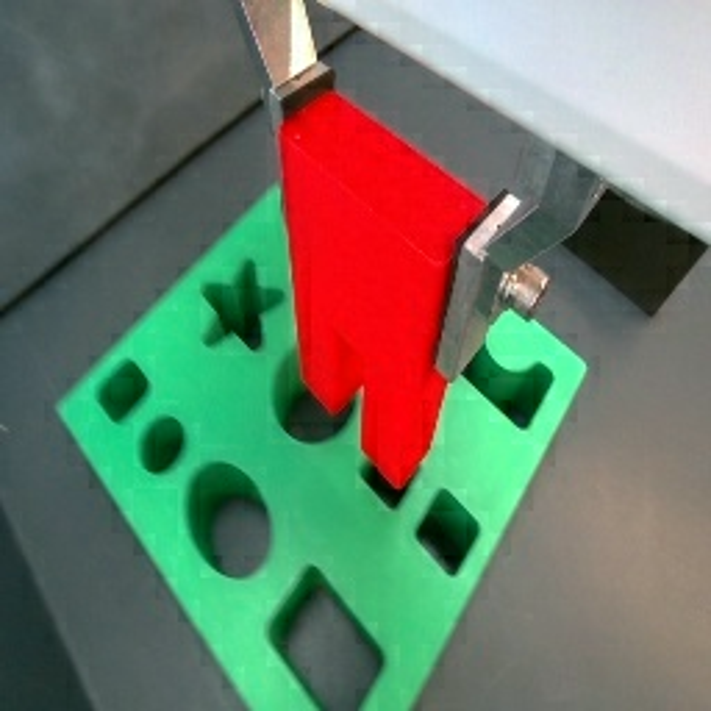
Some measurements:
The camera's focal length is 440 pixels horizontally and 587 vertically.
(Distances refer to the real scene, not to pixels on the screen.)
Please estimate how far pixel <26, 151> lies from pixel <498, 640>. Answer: 43.2 cm
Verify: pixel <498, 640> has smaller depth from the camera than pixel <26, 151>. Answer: yep
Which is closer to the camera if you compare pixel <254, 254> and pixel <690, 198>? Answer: pixel <690, 198>
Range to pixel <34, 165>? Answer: 34.5 cm
